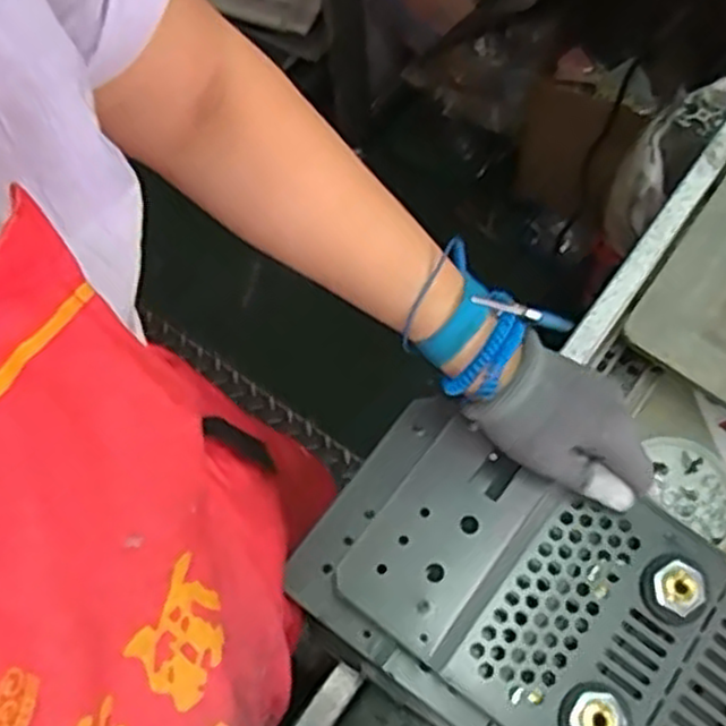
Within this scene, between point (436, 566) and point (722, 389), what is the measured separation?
28.4 centimetres

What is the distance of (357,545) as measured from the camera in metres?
0.492

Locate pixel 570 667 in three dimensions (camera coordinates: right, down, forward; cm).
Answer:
(11.6, 16.9, 46.6)

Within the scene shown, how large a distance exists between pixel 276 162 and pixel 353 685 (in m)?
0.328

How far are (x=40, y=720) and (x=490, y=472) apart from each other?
320mm

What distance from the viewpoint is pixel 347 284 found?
1.503 ft

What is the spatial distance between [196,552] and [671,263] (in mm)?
508

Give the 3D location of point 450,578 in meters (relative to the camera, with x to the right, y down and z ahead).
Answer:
(0.051, 0.122, 0.481)

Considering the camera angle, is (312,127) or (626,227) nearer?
(312,127)

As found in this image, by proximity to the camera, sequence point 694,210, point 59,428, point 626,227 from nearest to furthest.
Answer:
point 59,428 → point 694,210 → point 626,227

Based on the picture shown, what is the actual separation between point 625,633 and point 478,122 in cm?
124.0

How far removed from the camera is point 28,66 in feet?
0.745

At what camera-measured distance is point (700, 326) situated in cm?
63.2

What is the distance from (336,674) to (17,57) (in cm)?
43.2

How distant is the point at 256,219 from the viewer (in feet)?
1.452

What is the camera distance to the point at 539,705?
457 mm

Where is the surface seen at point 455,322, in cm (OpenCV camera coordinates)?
(5.3, -2.3, 47.0)

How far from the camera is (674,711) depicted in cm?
45.7

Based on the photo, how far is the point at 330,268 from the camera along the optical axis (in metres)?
0.453

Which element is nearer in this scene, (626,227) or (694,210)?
(694,210)

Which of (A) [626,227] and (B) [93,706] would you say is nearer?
(B) [93,706]

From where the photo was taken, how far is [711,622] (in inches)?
18.49

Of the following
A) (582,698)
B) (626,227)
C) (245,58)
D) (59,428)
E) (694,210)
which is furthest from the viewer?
(626,227)
